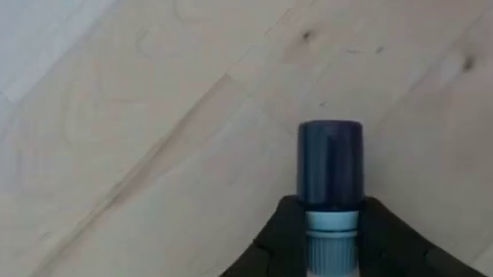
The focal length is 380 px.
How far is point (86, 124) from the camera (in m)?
0.109
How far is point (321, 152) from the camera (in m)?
0.088
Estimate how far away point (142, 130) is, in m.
0.107
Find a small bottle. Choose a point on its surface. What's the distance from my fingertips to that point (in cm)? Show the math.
Where the fingertips would meet: at (332, 211), depth ~ 11.0 cm
Small bottle: at (329, 137), depth ~ 8.8 cm
Forward = object depth - fingertip depth = 8.8 - 11.0 = -2.2 cm
Right of the fingertips ~ -0.3 cm
Down from the fingertips ~ -2.1 cm
Distance = sqrt(forward**2 + right**2 + down**2) = sqrt((-2.2)**2 + (-0.3)**2 + (-2.1)**2) = 3.1 cm
